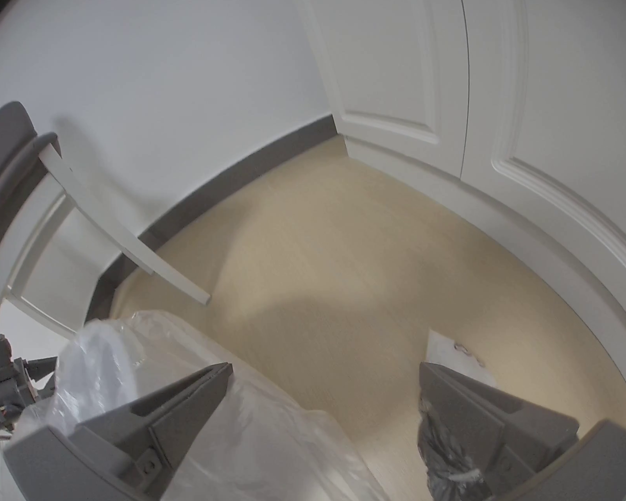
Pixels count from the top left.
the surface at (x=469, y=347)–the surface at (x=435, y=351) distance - 7.3cm
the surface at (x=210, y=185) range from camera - 66.7cm
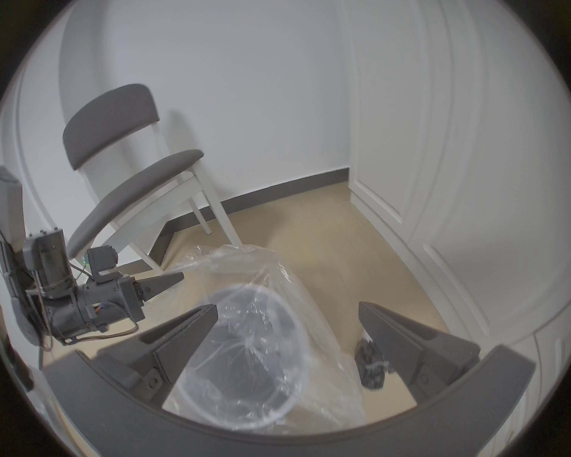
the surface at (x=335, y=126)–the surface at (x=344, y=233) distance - 55.0cm
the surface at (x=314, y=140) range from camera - 71.7cm
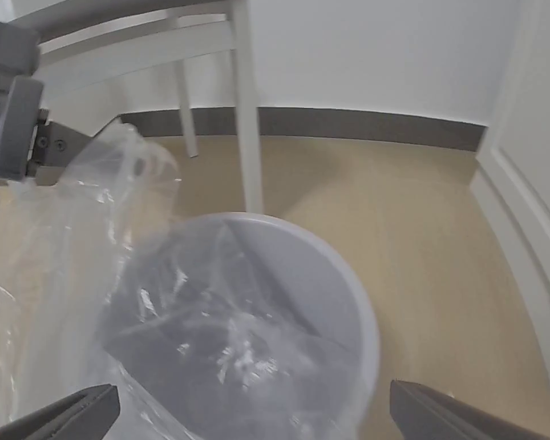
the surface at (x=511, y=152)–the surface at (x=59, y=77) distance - 76.6cm
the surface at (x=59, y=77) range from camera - 25.3cm
